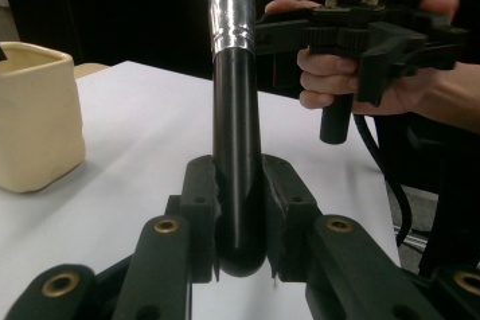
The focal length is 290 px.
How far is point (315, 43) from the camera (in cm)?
21.2
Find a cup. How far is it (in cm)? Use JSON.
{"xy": [11, 109], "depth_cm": 20.9}
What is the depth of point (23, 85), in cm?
21.0
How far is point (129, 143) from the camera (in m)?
0.351
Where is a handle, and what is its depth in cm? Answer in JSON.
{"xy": [335, 117], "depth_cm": 26.3}
